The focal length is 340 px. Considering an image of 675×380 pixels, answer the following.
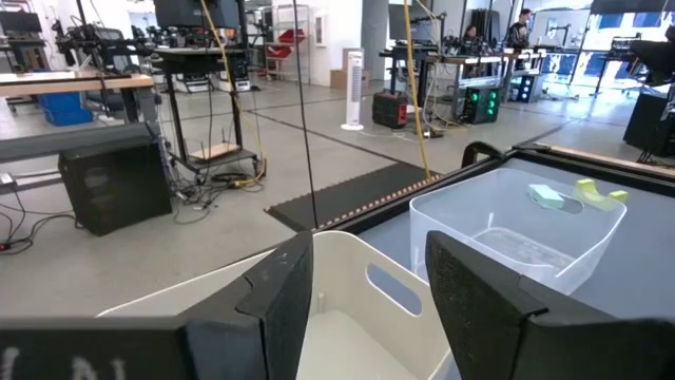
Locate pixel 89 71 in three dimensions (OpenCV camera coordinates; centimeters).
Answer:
(-160.0, -77.7, 215.1)

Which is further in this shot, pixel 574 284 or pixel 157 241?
pixel 157 241

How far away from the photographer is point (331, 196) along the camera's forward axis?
98.14 inches

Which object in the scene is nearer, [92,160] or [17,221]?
[92,160]

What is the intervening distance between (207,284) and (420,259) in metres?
0.202

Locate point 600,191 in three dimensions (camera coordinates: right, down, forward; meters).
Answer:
(0.438, -0.003, 0.568)

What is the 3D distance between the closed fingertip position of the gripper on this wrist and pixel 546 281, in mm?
223

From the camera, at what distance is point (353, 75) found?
4.042 meters

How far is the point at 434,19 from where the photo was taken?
4.114m

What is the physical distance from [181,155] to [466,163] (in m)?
2.489

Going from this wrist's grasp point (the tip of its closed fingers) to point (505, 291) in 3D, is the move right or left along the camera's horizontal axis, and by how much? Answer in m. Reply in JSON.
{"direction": "right", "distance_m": 0.023}

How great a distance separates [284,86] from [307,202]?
4.253m

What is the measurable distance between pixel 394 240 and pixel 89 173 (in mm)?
2058

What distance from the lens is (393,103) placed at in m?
4.198

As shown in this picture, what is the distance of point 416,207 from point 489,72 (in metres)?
5.408

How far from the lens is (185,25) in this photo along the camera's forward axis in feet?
7.536

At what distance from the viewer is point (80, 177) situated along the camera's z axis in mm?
1848

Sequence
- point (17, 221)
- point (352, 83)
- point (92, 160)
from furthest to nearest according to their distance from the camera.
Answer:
point (352, 83), point (17, 221), point (92, 160)

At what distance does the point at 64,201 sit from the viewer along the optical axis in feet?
7.734

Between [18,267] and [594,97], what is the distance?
22.563 ft

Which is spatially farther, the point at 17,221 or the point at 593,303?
the point at 17,221

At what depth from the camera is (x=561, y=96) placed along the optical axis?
5.419 metres

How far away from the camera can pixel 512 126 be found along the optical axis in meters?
4.278

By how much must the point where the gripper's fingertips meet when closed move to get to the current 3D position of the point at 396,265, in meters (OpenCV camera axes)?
(0.030, 0.033, 0.136)

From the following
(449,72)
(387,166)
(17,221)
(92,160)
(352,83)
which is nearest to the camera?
(92,160)

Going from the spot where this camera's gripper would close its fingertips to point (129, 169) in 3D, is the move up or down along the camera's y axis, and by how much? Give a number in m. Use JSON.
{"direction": "up", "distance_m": 0.160}

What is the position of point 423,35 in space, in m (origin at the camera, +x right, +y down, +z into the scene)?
(1.051, -1.996, 4.299)
